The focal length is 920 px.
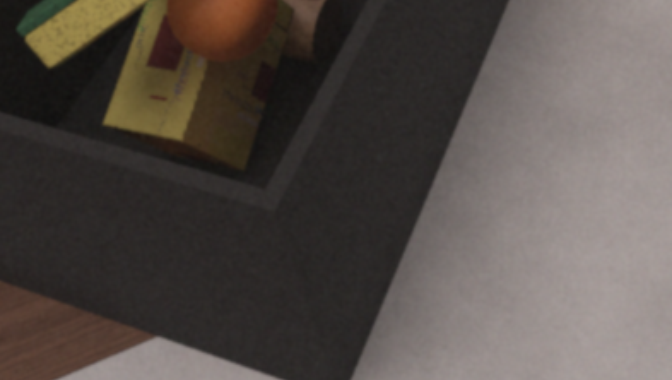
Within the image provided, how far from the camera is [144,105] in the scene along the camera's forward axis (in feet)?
2.01

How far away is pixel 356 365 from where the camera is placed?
0.58m

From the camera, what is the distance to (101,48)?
0.74 metres

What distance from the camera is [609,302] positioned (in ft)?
1.91

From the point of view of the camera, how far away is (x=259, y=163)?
0.67 metres

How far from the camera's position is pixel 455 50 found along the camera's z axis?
608 millimetres

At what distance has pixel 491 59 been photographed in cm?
70.4

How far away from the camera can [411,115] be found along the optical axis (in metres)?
0.55

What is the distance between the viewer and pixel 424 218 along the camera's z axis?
63.5cm

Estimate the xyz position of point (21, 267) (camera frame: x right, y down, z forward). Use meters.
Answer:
(-0.199, 0.048, 0.607)
